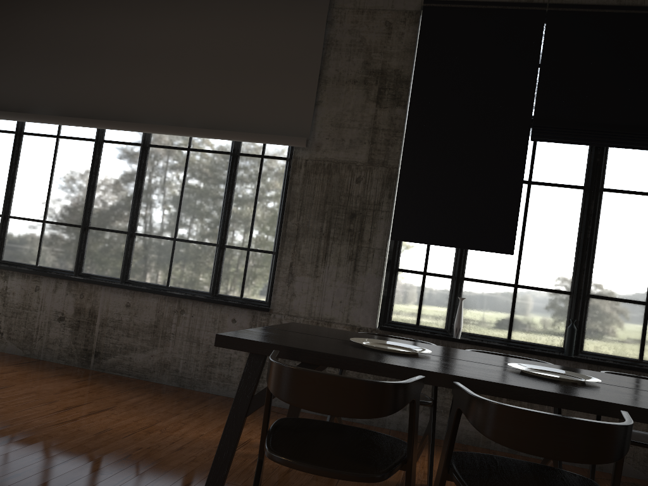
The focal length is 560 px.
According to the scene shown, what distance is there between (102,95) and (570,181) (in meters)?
5.22

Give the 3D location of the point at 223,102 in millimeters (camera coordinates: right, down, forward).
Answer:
(-1105, -1744, 6180)

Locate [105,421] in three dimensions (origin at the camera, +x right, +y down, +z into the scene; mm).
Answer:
(-1764, 1292, 4527)

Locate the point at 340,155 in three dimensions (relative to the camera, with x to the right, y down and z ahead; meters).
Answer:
(0.17, -1.11, 5.90)

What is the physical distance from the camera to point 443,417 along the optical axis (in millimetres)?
5503

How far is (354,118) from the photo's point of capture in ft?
19.3

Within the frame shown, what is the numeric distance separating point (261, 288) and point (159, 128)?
2101 mm

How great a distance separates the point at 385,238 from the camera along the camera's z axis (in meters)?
5.74

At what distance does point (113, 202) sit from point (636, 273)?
18.4 feet

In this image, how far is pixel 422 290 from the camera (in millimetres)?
5721

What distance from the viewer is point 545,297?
5472 mm

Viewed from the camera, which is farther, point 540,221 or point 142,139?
point 142,139

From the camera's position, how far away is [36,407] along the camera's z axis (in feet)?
15.1

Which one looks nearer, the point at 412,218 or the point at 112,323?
the point at 412,218

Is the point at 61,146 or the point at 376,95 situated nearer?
the point at 376,95

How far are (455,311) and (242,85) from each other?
3.32 metres

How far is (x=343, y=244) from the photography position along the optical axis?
5826mm

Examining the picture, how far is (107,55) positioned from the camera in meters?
6.54

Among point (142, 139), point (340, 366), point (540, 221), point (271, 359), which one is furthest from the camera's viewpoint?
point (142, 139)

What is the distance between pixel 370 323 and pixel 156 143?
3217 mm

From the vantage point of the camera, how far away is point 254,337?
3148mm

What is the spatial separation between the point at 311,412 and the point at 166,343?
177cm

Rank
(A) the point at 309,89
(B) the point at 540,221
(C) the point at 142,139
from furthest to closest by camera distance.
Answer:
(C) the point at 142,139 > (A) the point at 309,89 > (B) the point at 540,221
